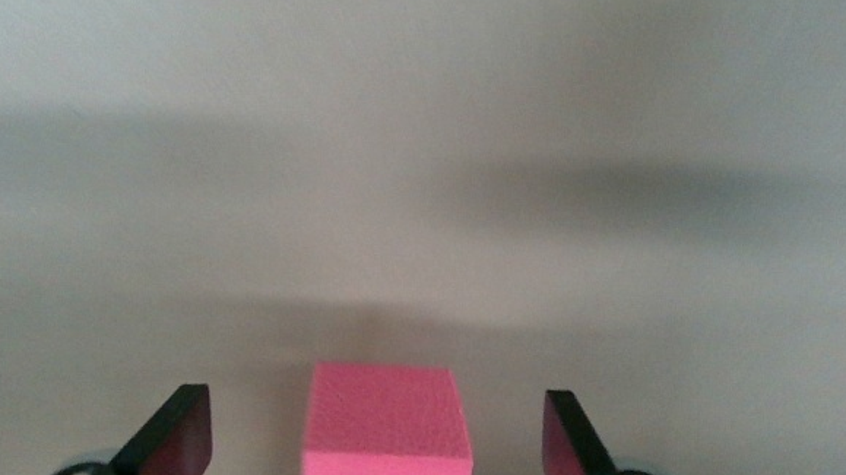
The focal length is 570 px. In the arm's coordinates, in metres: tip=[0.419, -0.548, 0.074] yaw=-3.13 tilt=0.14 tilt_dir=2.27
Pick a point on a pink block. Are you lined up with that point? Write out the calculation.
Pink block: at (383, 459)
Where the gripper would land: (372, 310)
Offset right in the image: about 0.002 m
Offset up in the image: about -0.018 m
Image right, in the arm's axes = (cos(yaw), sin(yaw)) = (cos(-3.13), sin(-3.13)) = (-1.000, -0.012)
Image up, in the arm's axes = (-sin(yaw), cos(yaw)) = (0.012, -1.000)
Move = offset right * image right + offset up * image up = 0.002 * (-1.000, -0.012) + (-0.018) * (0.012, -1.000) = (-0.002, 0.018) m
Goal = tip + move = (0.419, -0.548) + (-0.002, 0.018) = (0.417, -0.530) m
Length of the move = sqrt((-0.002)^2 + 0.018^2) = 0.018 m
Lined up (within 0.02 m)? 0.018 < 0.02, so yes
